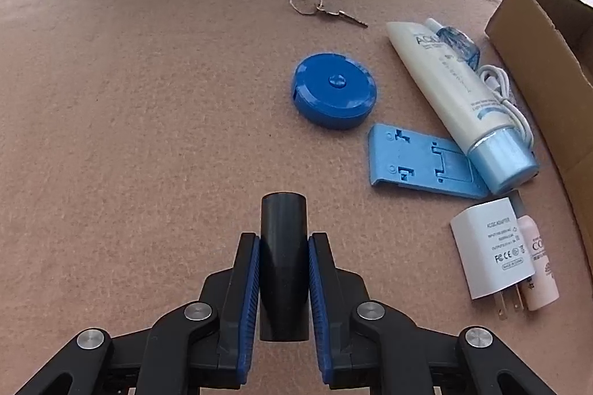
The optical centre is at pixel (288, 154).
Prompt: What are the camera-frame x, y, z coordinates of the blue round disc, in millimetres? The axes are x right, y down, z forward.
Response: (28, -34, 192)

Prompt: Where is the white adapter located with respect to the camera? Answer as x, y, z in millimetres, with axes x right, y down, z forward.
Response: (99, 40, 150)

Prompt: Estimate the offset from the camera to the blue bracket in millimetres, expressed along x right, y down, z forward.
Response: (64, 3, 182)

